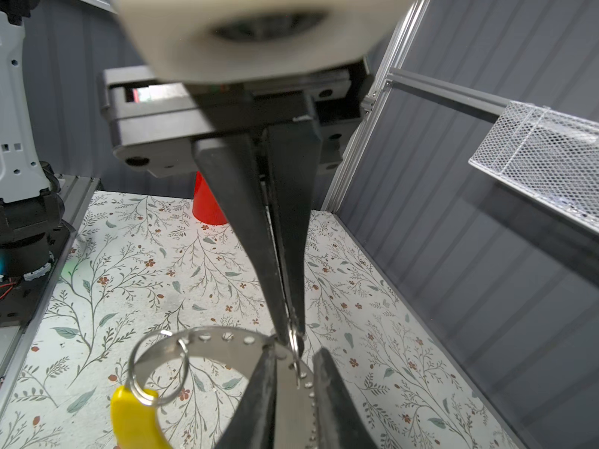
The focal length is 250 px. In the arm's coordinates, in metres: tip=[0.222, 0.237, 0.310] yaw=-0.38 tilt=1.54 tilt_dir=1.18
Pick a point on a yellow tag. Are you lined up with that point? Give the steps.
Yellow tag: at (133, 420)
Spot straight below the gripper: (287, 374)
Error right in the picture ~ -0.053 m
Error up in the picture ~ -0.003 m
Picture right, in the arm's axes = (cos(yaw), sin(yaw)) = (cos(-0.38), sin(-0.38)) = (0.929, -0.371)
Picture up, in the arm's axes = (-sin(yaw), cos(yaw)) = (0.371, 0.929)
Move = error right * picture right + error up * picture up = -0.053 * (0.929, -0.371) + (-0.003) * (0.371, 0.929) = (-0.050, 0.017) m
Goal = tip + move = (0.222, 0.237) + (-0.050, 0.017) = (0.172, 0.254) m
Distance to move = sqrt((-0.050)**2 + 0.017**2) = 0.053 m
Lined up (within 0.02 m)? 0.053 >= 0.02, so no
